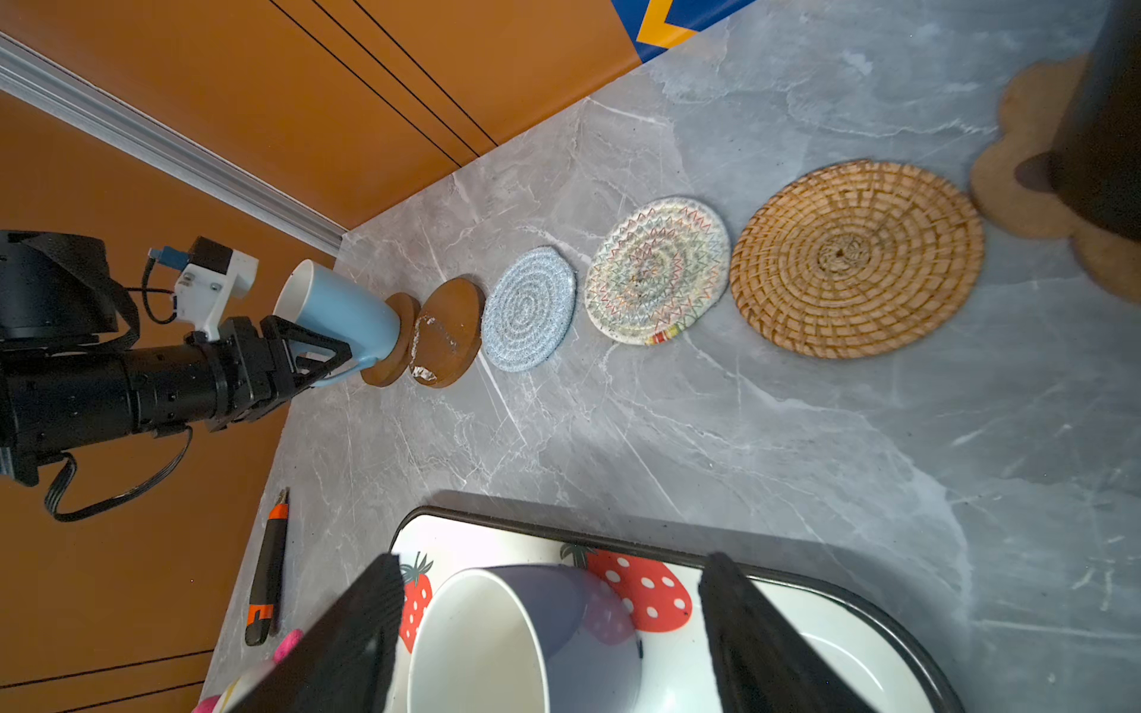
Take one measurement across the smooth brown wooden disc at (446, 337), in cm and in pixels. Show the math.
Actual size ~ 10.9 cm
Opposite edges: (438, 387), (458, 277)
Size in pixels = sqrt((458 - 438)**2 + (387 - 277)**2) = 112 px
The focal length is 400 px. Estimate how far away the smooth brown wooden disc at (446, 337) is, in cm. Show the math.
Distance from the camera = focal length * actual size / size in pixels = 400 * 10.9 / 112 = 38.9 cm
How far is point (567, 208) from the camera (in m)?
0.366
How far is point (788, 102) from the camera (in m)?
0.264
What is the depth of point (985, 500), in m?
0.158
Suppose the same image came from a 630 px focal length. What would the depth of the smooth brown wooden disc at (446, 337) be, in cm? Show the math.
Distance from the camera = focal length * actual size / size in pixels = 630 * 10.9 / 112 = 61.3 cm
